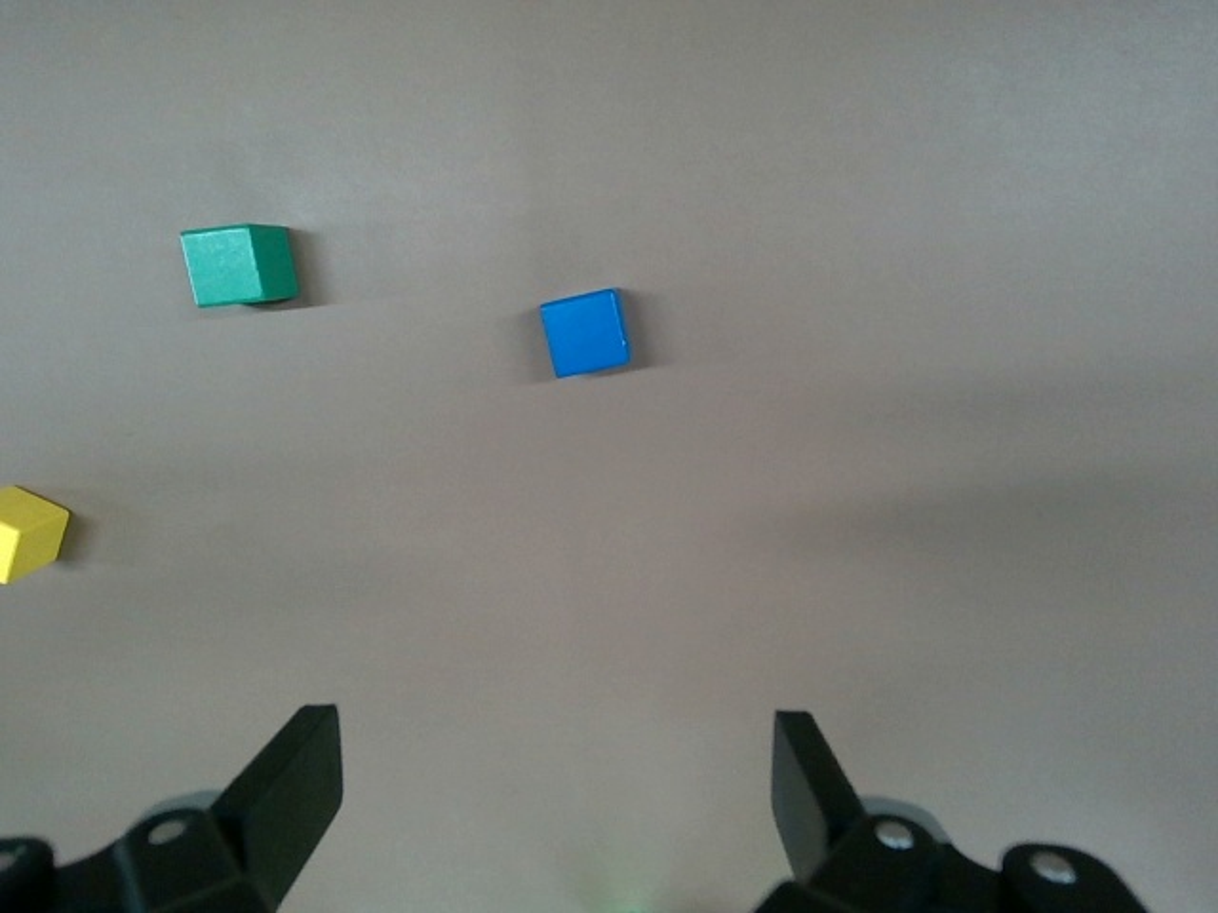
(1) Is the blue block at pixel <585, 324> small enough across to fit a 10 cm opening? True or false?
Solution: true
